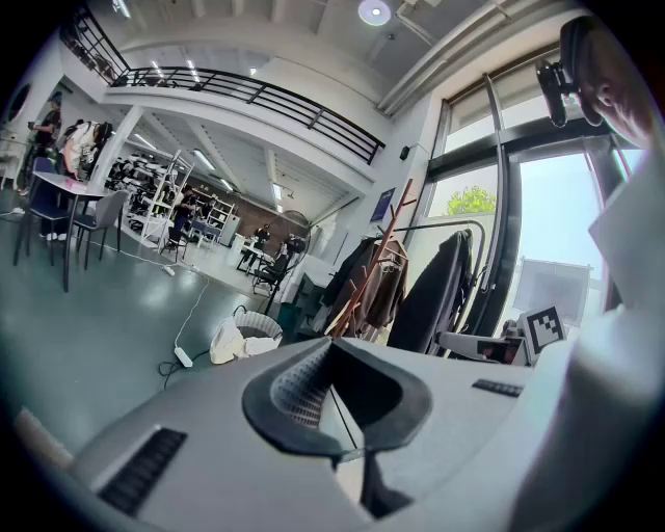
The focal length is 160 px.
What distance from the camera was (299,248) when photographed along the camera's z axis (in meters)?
1.741

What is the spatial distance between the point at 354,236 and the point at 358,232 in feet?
0.392

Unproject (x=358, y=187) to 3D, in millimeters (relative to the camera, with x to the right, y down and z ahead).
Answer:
(446, -1264, 2486)

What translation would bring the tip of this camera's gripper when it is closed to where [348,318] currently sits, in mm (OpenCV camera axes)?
(87, 285, 791)

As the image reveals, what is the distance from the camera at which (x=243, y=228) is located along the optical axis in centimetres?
569.4

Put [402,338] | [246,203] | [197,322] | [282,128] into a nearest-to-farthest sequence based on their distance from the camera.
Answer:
[402,338] < [197,322] < [282,128] < [246,203]

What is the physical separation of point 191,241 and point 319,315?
5733 mm

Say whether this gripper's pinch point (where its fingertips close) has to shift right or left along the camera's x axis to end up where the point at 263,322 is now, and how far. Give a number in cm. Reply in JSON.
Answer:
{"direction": "left", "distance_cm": 58.4}

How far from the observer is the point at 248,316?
1.127 metres

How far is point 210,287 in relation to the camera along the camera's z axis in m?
1.935

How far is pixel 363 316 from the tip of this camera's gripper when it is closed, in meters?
1.063

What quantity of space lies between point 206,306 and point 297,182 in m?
3.476

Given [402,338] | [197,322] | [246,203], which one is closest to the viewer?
[402,338]

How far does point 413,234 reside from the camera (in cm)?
151.6

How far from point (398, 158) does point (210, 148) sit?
14.906 feet

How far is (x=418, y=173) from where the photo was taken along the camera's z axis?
1521 millimetres

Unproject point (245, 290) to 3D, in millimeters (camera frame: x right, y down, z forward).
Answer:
(-1912, 628, 3160)

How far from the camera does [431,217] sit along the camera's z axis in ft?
4.733

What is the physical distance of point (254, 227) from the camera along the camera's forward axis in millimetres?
5735

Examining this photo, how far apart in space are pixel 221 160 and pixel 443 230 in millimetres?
5727

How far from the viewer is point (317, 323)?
54.81 inches

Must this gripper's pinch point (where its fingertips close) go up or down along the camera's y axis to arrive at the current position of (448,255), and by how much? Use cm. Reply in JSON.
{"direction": "up", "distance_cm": 8.0}

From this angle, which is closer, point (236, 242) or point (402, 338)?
point (402, 338)

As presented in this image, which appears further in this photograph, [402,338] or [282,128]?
[282,128]

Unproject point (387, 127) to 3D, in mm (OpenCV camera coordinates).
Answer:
(1222, -3034, 2767)

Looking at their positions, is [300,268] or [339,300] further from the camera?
[300,268]

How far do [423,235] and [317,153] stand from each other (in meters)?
2.035
